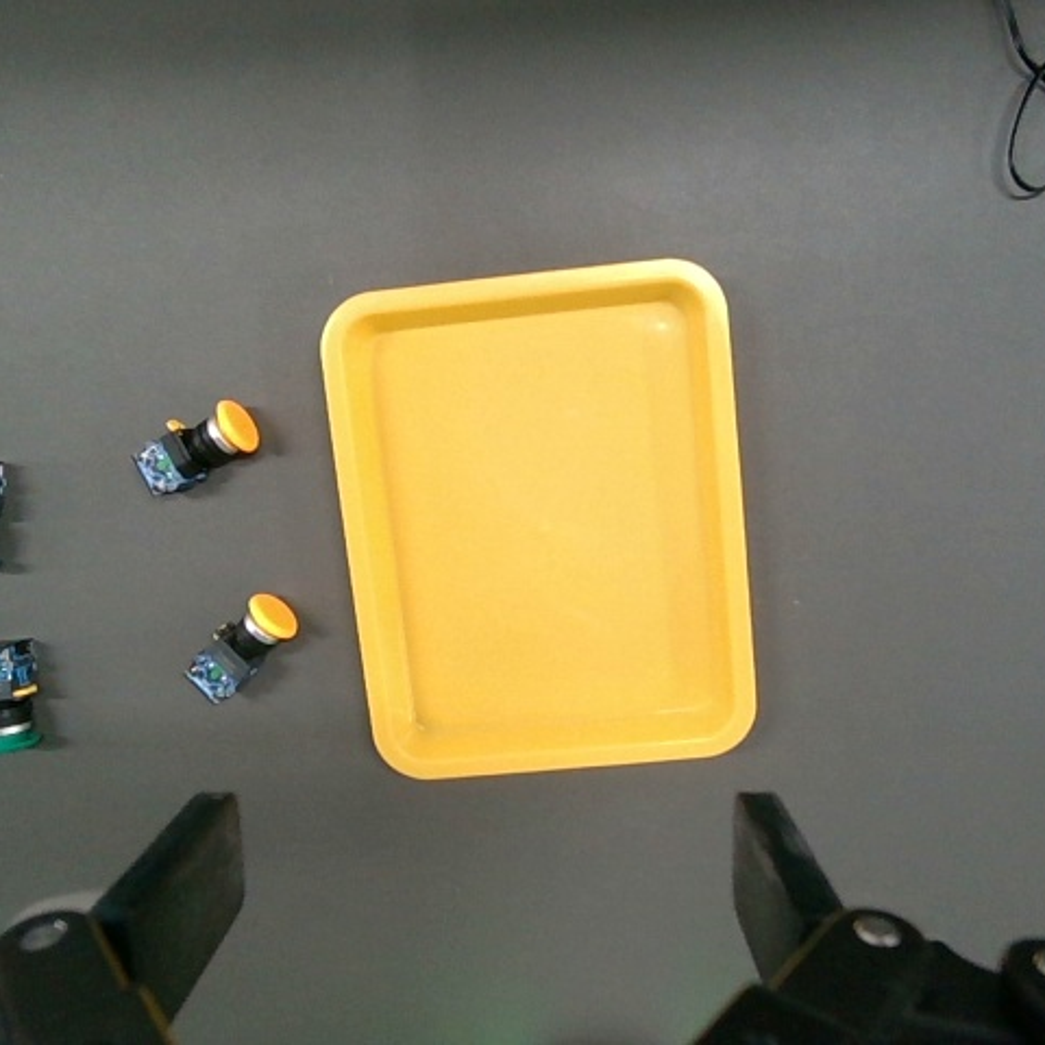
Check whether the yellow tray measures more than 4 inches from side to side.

yes

